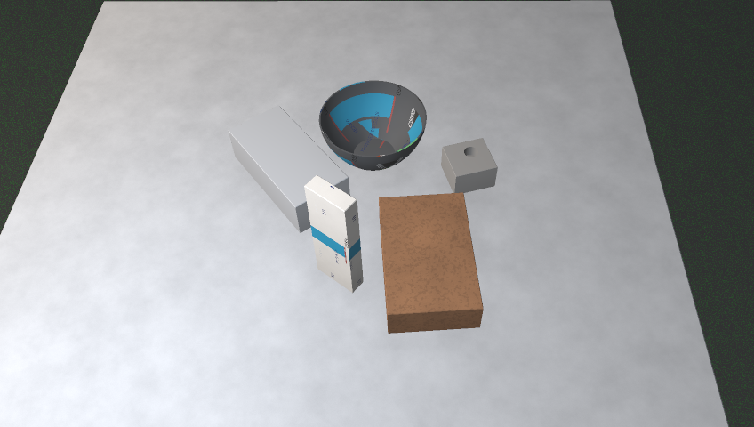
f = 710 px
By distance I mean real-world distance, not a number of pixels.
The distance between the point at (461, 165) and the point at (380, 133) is 0.157 m.
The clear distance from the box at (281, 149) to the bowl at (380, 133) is 0.010 m.
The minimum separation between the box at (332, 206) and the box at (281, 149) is 0.061 m.
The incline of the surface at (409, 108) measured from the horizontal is 67 deg.
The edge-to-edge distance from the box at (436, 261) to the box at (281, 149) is 0.051 m.
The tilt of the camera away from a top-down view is 38 deg.
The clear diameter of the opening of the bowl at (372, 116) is 0.154 m.
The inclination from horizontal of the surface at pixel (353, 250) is 90 deg.
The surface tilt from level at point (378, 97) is 67 deg.
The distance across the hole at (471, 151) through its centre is 0.021 m.
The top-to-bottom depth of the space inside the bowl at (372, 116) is 0.079 m.
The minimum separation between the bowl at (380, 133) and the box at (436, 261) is 0.051 m.
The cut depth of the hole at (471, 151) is 0.018 m.
